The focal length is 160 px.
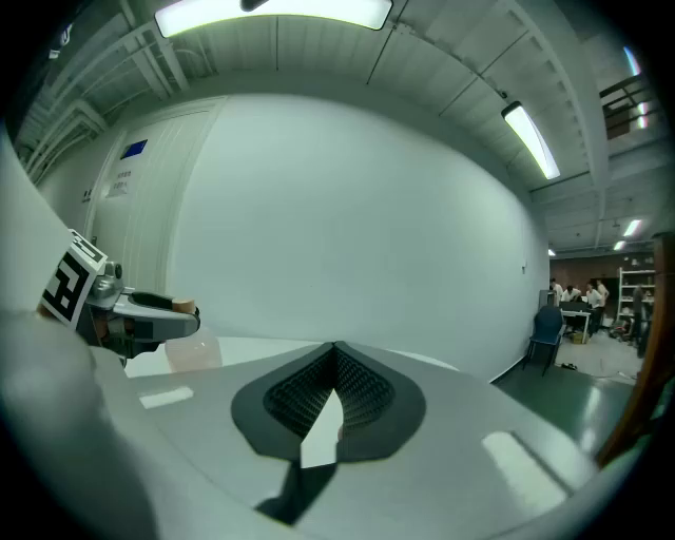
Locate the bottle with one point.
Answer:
[197,352]

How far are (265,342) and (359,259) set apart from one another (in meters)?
0.533

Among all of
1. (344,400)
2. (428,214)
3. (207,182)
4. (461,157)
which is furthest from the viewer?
(461,157)

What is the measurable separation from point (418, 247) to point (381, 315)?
40.9 centimetres

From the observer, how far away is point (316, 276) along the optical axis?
68.4 centimetres

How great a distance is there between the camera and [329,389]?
99 millimetres

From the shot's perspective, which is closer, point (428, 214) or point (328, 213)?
point (328, 213)

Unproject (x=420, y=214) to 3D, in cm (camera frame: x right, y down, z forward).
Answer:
(45.6, -30.0, 80.3)

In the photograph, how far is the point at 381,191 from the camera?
75.9 cm

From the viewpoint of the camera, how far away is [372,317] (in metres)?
0.731

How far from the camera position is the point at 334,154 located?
0.715m

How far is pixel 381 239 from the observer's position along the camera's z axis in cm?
75.0

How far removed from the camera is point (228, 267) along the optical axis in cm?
60.5

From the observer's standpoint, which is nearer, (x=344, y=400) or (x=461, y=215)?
(x=344, y=400)

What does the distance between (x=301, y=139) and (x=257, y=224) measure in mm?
499

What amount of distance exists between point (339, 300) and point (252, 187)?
0.650m

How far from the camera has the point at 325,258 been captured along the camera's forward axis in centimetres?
69.4

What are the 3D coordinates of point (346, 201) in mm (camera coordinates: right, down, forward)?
(40, -316, 720)
